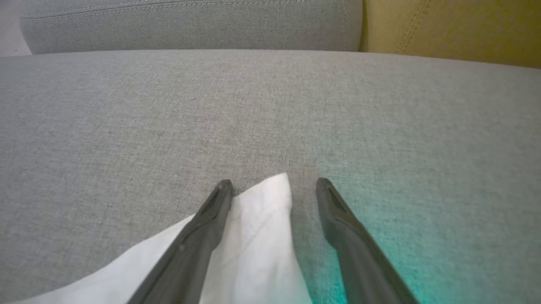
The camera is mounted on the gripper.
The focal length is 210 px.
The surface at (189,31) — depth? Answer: 28.5 centimetres
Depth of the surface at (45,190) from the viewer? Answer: 11.1 centimetres
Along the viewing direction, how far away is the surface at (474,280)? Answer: 7.9 centimetres
